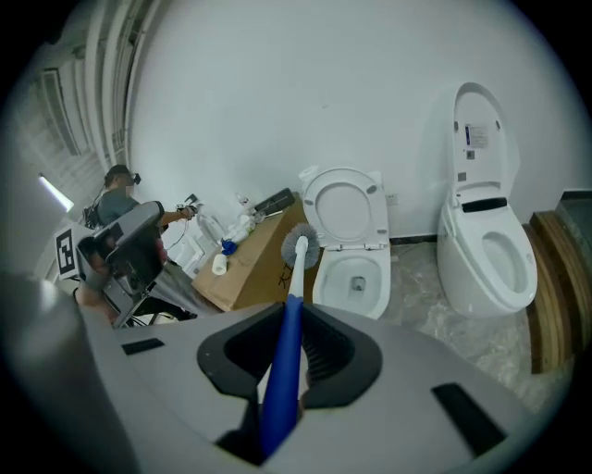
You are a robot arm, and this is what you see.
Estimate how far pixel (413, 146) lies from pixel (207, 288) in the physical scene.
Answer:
roughly 1.29 metres
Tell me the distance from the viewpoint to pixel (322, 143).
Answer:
It's about 0.67 metres away.
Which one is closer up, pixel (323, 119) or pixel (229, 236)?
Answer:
Looks like pixel (323, 119).
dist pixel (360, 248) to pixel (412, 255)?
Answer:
It comes to 0.55 metres.
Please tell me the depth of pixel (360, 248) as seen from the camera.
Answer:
About 0.69 metres from the camera.
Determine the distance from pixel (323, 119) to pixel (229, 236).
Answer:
Best guess: 0.90 metres.
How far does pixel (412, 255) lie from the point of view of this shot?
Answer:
Around 0.85 metres.
